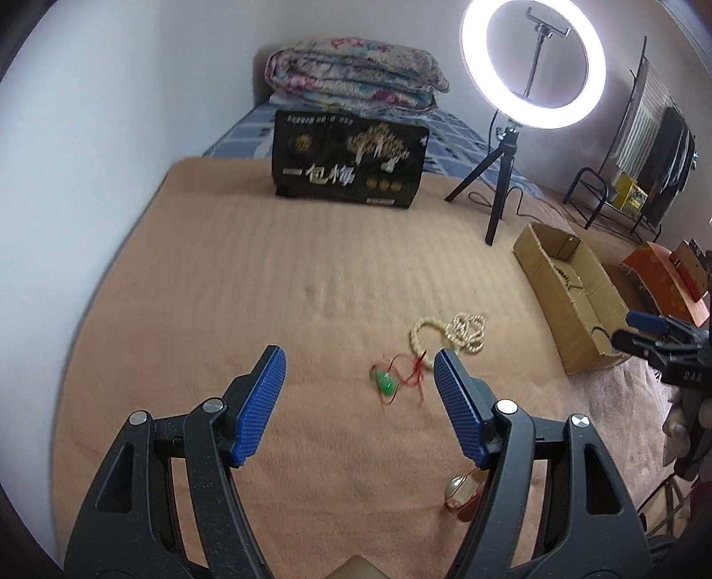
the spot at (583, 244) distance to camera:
40 centimetres.
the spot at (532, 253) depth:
36 centimetres.
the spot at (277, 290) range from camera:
30 centimetres.
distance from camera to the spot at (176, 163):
43 centimetres.
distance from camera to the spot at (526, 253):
38 centimetres.
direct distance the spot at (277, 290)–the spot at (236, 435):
24 centimetres.
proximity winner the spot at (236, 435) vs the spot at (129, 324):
The spot at (236, 435).
